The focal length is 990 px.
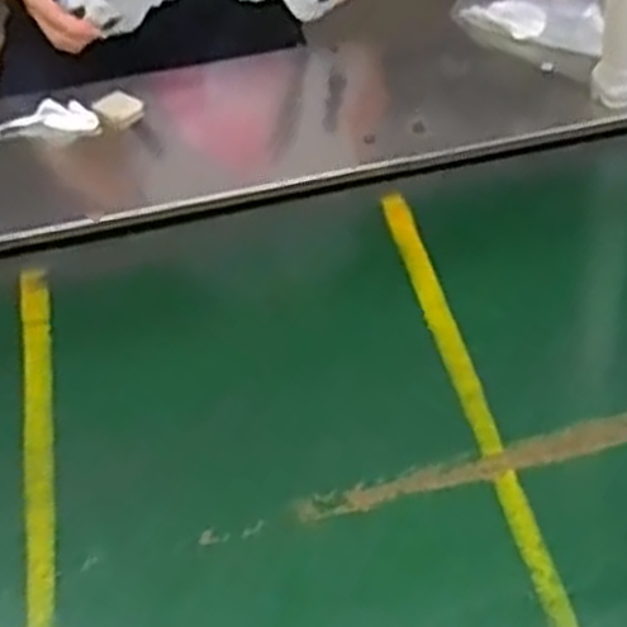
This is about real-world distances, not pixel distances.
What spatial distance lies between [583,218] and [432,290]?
0.30m

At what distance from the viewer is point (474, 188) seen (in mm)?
1088

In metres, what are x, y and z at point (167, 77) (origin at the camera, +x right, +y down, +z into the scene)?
(-0.179, -0.294, 1.350)

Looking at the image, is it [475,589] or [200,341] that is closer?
[475,589]

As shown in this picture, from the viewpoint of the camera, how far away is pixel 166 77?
4.427 feet

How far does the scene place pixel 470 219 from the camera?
1.09 m

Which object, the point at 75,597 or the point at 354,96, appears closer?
the point at 75,597

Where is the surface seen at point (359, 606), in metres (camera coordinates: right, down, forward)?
(0.031, 0.204, 0.678)

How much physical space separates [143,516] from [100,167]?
0.52 meters

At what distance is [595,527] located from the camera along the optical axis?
69.9 cm

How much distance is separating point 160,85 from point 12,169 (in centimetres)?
27.3

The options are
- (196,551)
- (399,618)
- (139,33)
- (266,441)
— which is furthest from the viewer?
(139,33)

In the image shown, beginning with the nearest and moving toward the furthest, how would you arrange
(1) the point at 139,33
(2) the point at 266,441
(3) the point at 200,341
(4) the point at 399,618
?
(4) the point at 399,618 < (2) the point at 266,441 < (3) the point at 200,341 < (1) the point at 139,33

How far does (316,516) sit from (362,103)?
68.4 centimetres

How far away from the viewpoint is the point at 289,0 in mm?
1128

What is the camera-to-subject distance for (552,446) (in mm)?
761

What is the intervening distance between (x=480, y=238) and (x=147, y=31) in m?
0.45

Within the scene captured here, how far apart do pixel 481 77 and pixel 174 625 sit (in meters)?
0.71

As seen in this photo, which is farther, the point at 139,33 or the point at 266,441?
the point at 139,33

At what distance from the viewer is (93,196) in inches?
46.10

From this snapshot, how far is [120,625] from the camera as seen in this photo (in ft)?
2.30

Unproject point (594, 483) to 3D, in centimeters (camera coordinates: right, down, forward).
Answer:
(21.3, 12.8, 72.7)

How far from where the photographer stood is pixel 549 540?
2.291 ft
